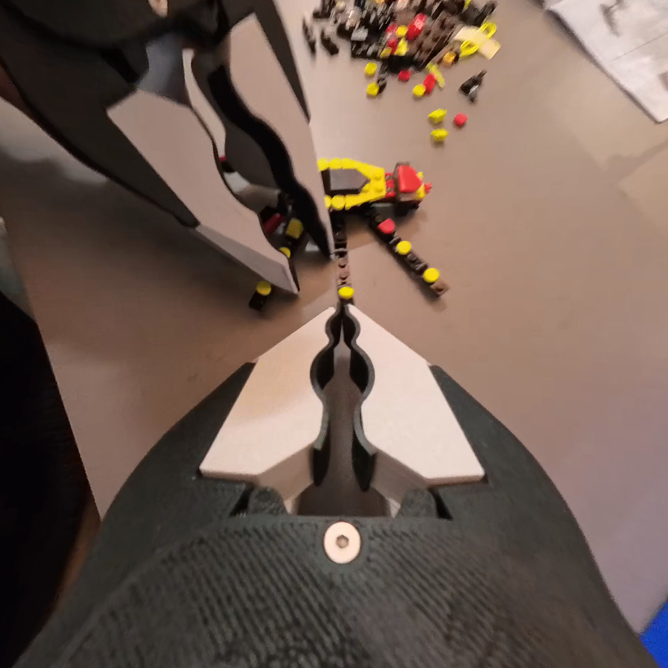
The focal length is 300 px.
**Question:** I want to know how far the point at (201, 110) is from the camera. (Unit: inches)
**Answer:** 8.3 inches.

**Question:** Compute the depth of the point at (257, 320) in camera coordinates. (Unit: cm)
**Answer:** 17.6 centimetres.

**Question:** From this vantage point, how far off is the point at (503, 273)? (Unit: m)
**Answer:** 0.186 metres.

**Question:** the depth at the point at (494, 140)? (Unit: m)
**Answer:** 0.212 metres.

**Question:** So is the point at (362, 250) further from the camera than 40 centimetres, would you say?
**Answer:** No.

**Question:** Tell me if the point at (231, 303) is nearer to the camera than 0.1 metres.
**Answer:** No.

